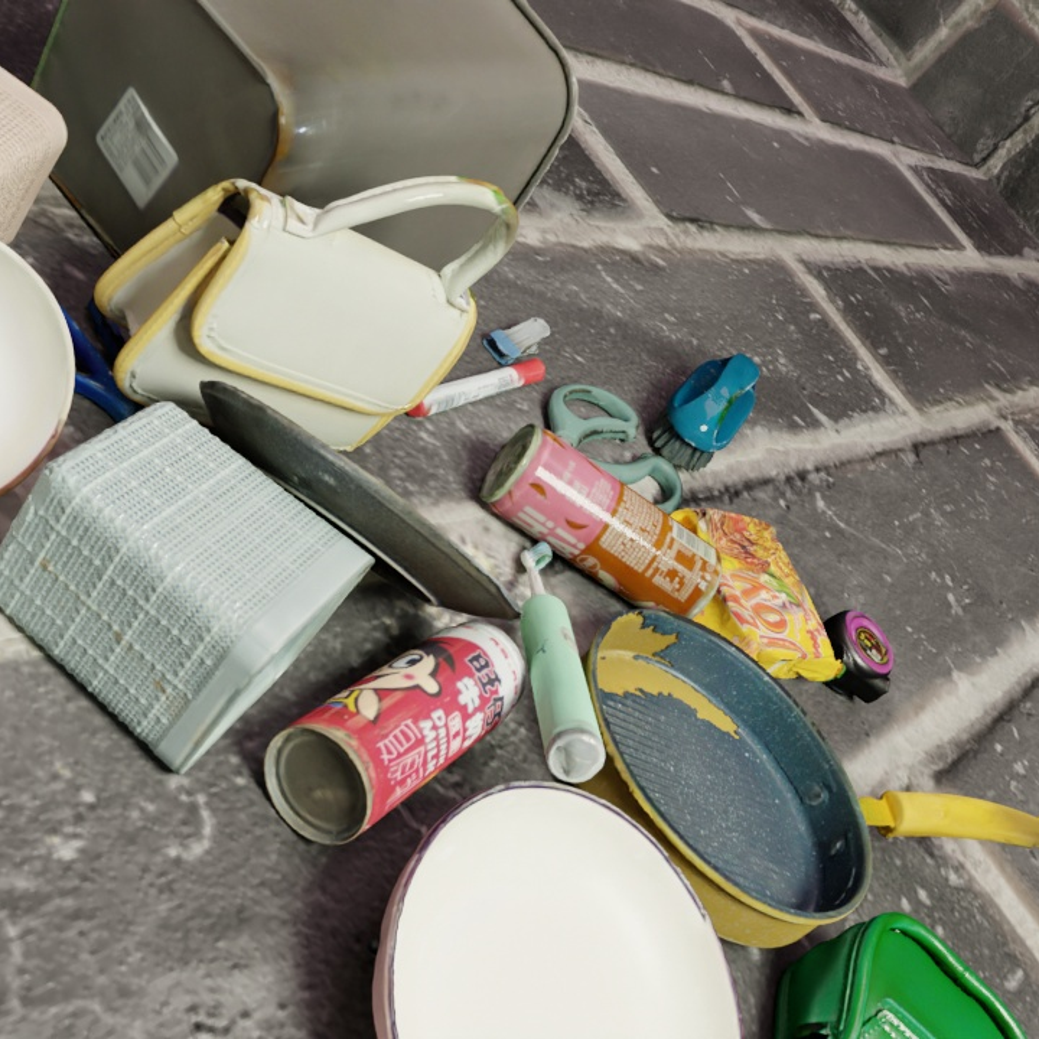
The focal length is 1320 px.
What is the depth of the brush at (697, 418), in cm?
99.3
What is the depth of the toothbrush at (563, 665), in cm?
66.9
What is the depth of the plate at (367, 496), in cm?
60.4
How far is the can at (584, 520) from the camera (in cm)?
79.3
